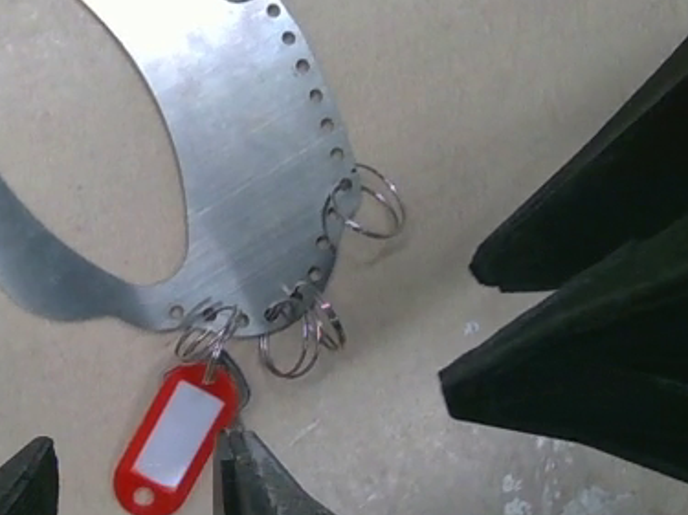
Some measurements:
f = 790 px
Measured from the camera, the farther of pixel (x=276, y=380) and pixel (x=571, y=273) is pixel (x=276, y=380).
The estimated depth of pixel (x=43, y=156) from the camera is 221 mm.
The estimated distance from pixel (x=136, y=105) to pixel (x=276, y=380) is 92 mm.
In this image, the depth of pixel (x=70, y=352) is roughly 217 mm.
